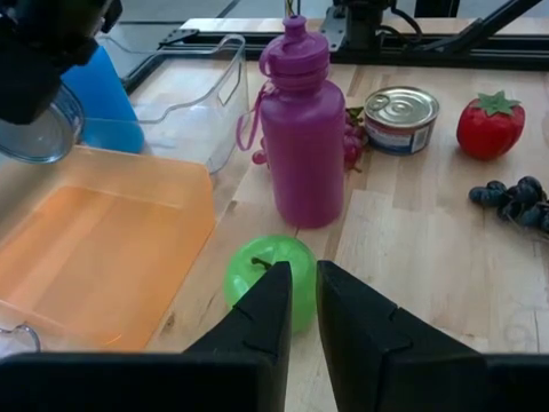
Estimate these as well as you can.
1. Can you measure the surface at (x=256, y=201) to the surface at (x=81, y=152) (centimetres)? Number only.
21.0
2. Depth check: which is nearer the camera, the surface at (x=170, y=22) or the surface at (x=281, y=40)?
surface at (x=281, y=40)
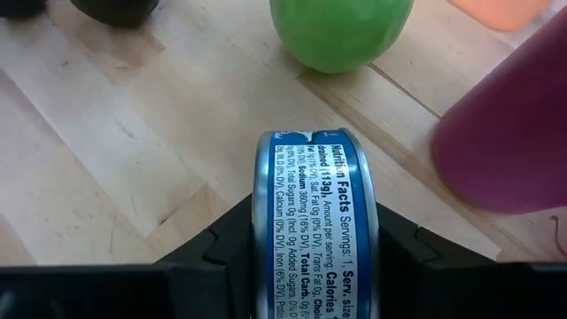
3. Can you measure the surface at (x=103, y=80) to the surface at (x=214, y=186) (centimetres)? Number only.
10.7
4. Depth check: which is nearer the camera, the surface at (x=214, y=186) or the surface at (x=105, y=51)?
surface at (x=214, y=186)
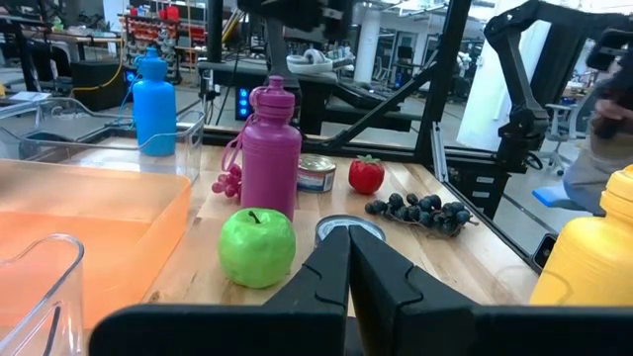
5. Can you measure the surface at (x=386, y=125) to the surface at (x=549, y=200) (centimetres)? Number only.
52.0
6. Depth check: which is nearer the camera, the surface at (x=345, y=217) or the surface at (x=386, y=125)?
surface at (x=345, y=217)
